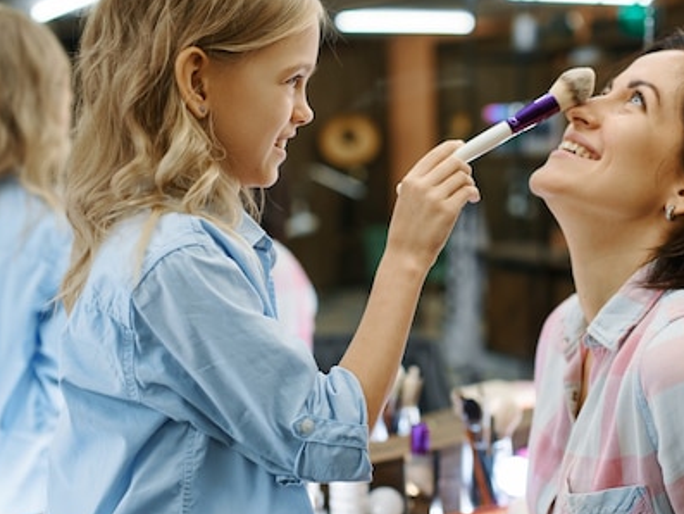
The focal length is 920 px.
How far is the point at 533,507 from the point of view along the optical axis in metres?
1.21

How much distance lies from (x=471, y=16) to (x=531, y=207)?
54.1 inches

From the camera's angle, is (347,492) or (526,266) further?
(526,266)

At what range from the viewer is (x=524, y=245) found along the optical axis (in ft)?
14.9

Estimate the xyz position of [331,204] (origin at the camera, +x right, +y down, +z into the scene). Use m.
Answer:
(-0.06, -0.31, 5.45)

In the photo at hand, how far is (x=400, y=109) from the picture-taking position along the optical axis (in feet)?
11.7

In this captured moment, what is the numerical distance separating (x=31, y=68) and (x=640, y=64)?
1190 mm

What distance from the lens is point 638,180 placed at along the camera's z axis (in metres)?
1.06

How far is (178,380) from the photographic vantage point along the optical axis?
0.81m

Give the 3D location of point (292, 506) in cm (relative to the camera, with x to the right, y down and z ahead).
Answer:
(-5, 24, 88)

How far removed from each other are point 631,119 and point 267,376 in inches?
21.9

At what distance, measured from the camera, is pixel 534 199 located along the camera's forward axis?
434 cm

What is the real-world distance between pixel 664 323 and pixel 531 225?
3607 mm

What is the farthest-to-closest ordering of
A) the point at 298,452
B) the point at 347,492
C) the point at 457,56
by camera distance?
the point at 457,56
the point at 347,492
the point at 298,452

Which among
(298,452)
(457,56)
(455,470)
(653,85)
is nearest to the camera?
(298,452)

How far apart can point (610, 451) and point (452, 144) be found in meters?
0.38

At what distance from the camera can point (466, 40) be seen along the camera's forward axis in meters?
3.72

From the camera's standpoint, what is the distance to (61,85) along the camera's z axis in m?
1.84

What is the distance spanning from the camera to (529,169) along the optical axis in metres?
4.20

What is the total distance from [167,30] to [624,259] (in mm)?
606

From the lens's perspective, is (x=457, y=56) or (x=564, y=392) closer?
(x=564, y=392)

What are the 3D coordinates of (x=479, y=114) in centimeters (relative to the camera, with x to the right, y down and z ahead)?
(59, -61, 394)

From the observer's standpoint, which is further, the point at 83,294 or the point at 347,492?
the point at 347,492
